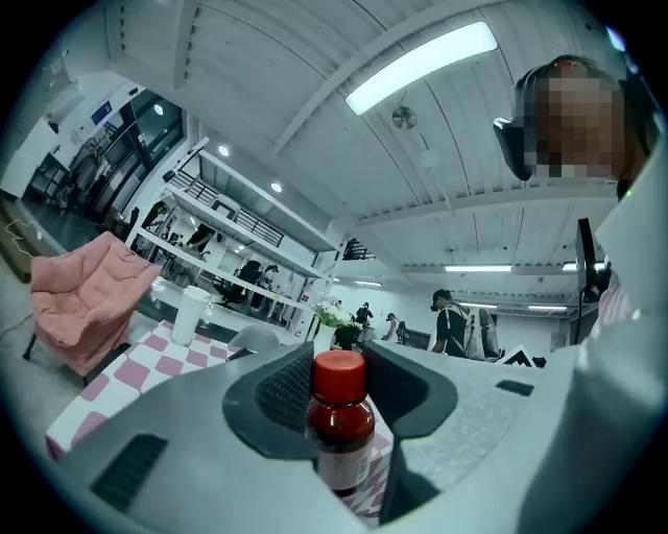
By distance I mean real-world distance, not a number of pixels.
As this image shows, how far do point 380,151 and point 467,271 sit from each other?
8.290 feet

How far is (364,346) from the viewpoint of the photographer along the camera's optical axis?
0.313 ft

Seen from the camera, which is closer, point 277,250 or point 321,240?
point 277,250

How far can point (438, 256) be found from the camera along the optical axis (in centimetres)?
313.9

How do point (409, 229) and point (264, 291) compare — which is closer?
point (264, 291)

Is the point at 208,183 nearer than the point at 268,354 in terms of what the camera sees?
No

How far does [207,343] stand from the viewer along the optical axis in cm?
46.7

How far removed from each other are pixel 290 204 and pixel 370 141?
163.8 centimetres

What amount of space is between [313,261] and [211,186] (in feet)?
5.626

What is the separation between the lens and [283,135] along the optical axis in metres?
1.541

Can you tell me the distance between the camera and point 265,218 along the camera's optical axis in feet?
6.251

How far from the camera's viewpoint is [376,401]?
0.253ft

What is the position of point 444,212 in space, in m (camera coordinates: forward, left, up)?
(1.824, -1.454, 0.721)

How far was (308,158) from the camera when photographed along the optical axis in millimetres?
2021

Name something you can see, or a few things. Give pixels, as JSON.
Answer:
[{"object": "white cup", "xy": [189, 314]}, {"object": "small dark-red bottle", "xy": [339, 429]}]

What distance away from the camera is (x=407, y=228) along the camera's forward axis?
9.065 ft

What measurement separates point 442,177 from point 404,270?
280.9cm

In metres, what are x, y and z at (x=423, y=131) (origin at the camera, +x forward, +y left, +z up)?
(1.186, -0.881, 1.357)
